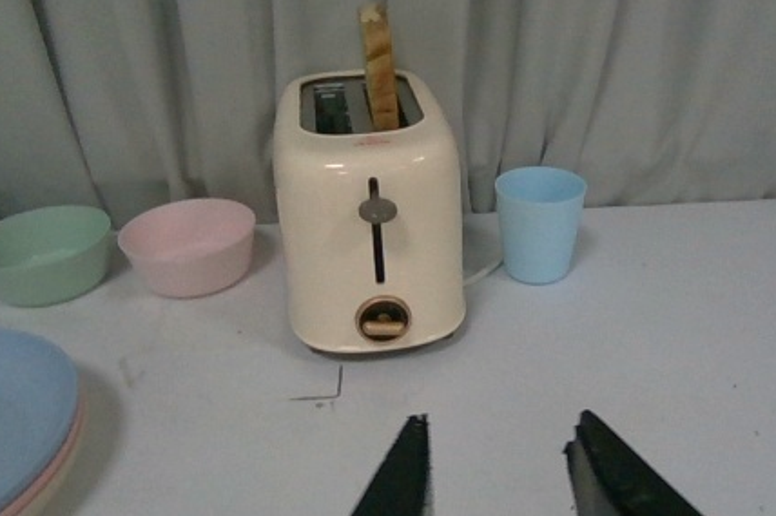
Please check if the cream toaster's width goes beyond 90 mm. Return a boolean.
true
